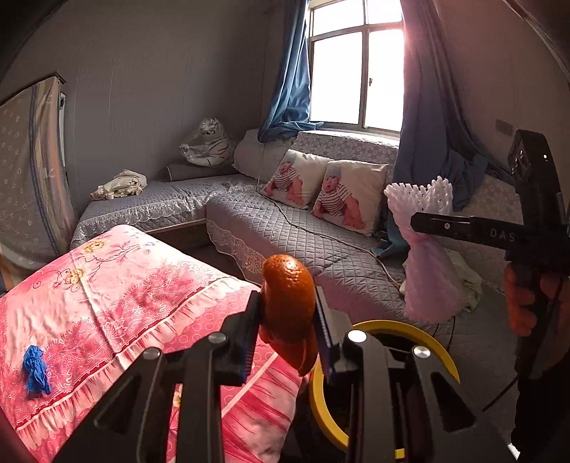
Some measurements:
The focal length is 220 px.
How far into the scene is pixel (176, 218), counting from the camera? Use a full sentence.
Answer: The camera is separated from pixel (176, 218) by 1311 millimeters.
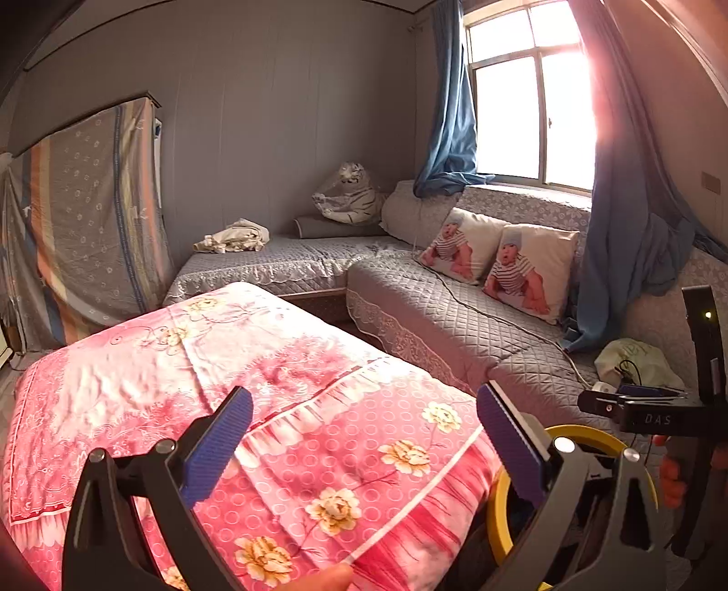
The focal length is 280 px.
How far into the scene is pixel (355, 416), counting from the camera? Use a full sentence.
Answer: The camera is separated from pixel (355, 416) by 312 millimeters.
